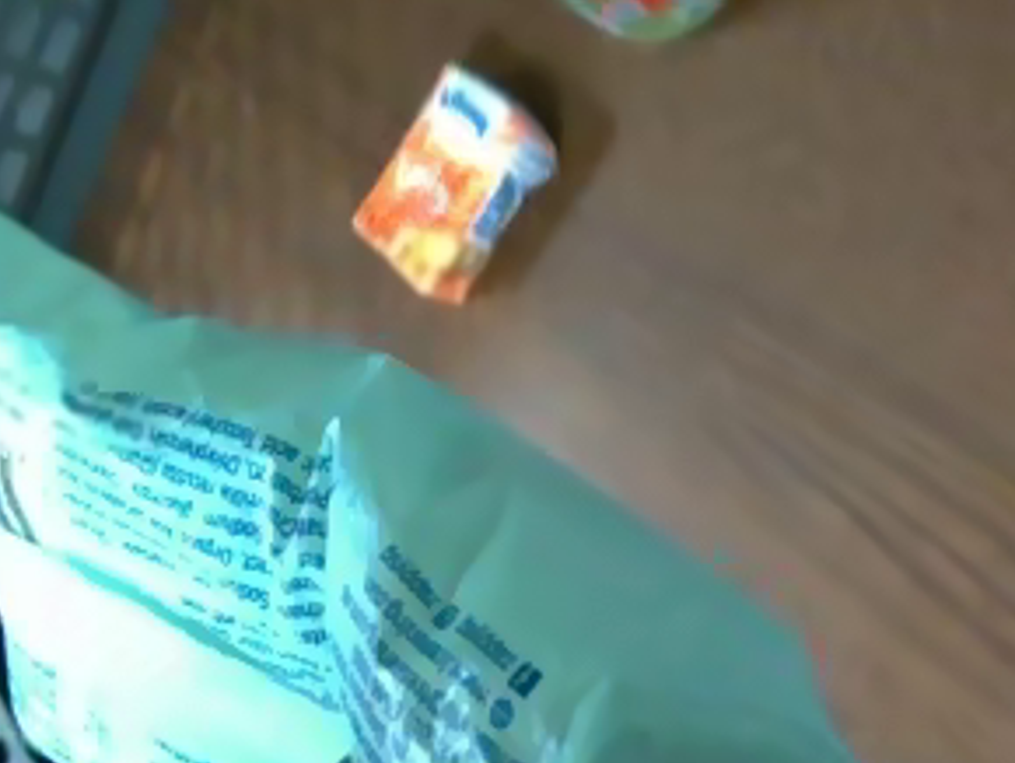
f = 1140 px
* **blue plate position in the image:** not in this picture
